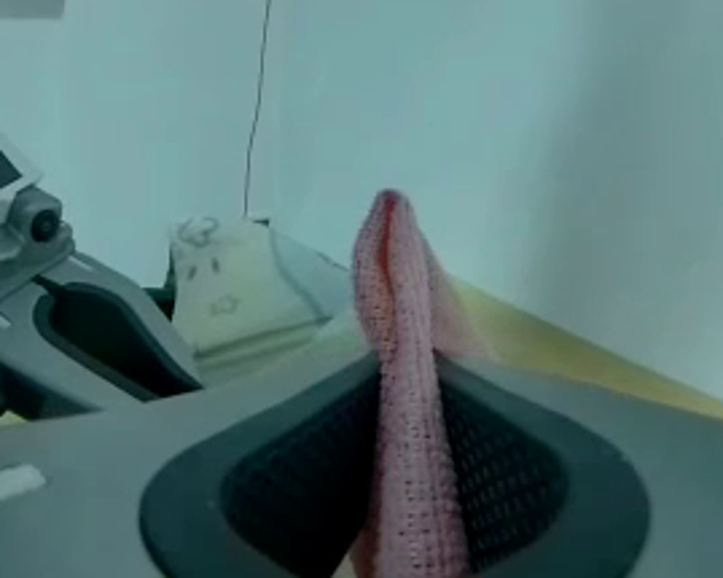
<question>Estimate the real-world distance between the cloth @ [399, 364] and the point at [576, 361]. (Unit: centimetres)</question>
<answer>39.5cm</answer>
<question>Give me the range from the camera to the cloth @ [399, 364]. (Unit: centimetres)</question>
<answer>10.2cm</answer>
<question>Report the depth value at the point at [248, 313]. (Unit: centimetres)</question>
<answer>33.4cm</answer>
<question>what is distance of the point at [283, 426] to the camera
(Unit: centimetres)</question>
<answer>7.7cm</answer>
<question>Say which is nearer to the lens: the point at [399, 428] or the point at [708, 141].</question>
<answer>the point at [399, 428]</answer>
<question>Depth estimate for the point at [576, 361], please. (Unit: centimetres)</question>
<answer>42.2cm</answer>
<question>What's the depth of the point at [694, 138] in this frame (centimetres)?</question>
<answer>28.0cm</answer>
